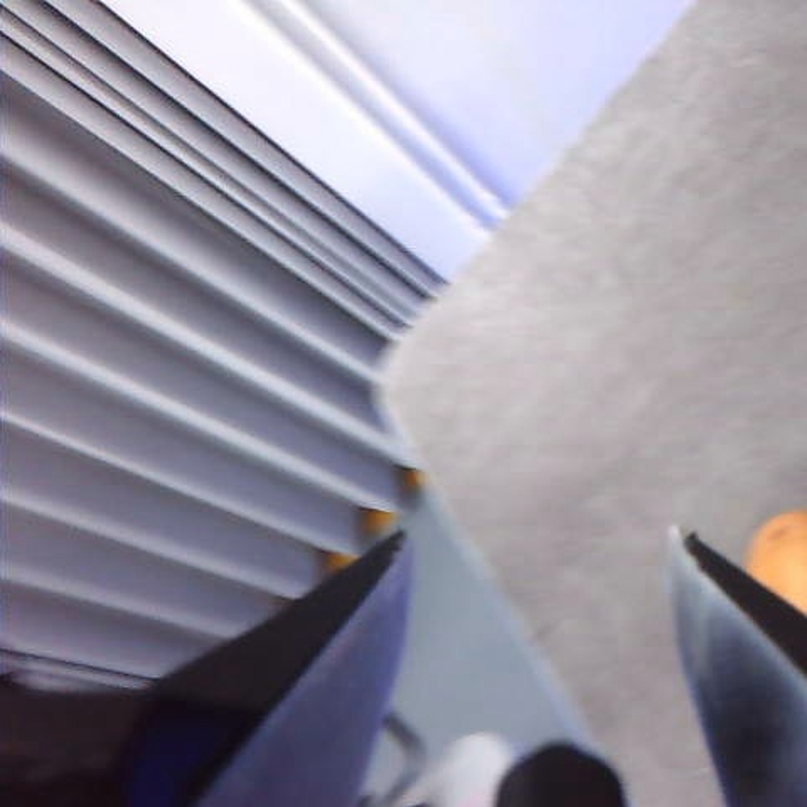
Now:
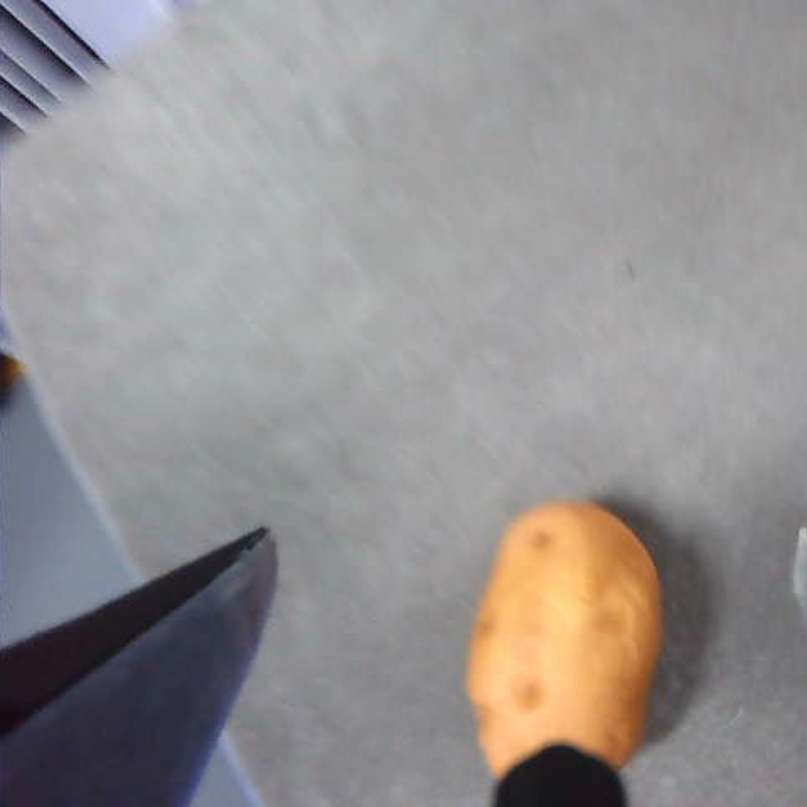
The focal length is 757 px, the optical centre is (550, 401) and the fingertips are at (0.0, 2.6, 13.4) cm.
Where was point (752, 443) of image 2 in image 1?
out of view
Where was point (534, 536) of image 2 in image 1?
[772, 532]
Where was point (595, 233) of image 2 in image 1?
[806, 316]
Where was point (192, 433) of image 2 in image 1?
[533, 505]
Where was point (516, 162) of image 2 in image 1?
[741, 277]
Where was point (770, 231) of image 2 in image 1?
out of view
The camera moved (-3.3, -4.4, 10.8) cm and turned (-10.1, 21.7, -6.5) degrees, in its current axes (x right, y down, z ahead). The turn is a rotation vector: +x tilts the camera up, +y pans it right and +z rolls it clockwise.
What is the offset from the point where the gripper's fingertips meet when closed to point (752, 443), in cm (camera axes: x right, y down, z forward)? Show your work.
Same point in image 1: out of view, so can't triangulate
Depth ≈ 28.3 cm
Right of the camera = (x - centre x) × depth / focal length = (752 - 550) × 28.3 / 757 = 7.6 cm
Down from the camera = (y - centre y) × depth / focal length = (443 - 401) × 28.3 / 757 = 1.6 cm
Offset = (right, down, depth) - fingertips = (7.6, 1.6, 28.3) - (0.0, 2.6, 13.4) = (7.6, -1.0, 14.9) cm
Would closing now pinch that exact spot? no
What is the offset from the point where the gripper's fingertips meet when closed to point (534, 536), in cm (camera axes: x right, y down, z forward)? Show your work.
Same point in image 1: (772, 532)
Lens distortion: small
With the camera's turn undone = (772, 532) rotated by (10.1, -21.7, 6.5) degrees = (470, 401)
Disparity in y = 401 - 536 = -135 px
Pixels from centre = 401 - 401 = 0 px
Depth = (focal length × move down - pixels from centre × move ahead) / disparity = (757 × (-4.4) - 0 × 10.8) / (-135) = (-3330.8 - 0) / (-135) = -3330.8 / (-135) = 24.7 cm
Right of the camera = (x - centre x) × depth / focal length = (534 - 550) × 24.7 / 757 = -0.5 cm
Down from the camera = (y - centre y) × depth / focal length = (536 - 401) × 24.7 / 757 = 4.4 cm
Offset = (right, down, depth) - fingertips = (-0.5, 4.4, 24.7) - (0.0, 2.6, 13.4) = (-0.5, 1.8, 11.3) cm
Would closing now pinch that exact spot? no
